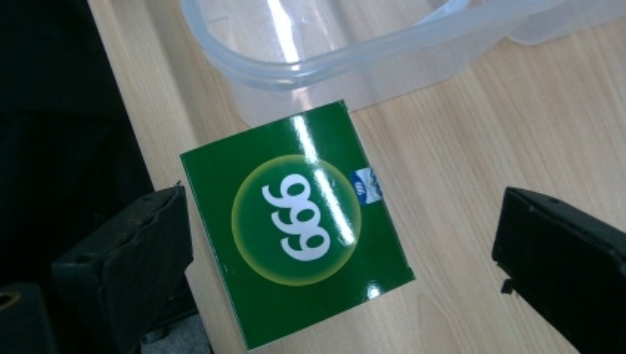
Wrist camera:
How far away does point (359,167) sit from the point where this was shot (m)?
Approximately 0.140 m
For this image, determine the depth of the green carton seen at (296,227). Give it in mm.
Approximately 133 mm
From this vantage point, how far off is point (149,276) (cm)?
Approximately 7.0 cm
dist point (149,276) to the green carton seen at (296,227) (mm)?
Approximately 69 mm
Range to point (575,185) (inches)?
Approximately 9.2 in
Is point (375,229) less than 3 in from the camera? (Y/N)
N
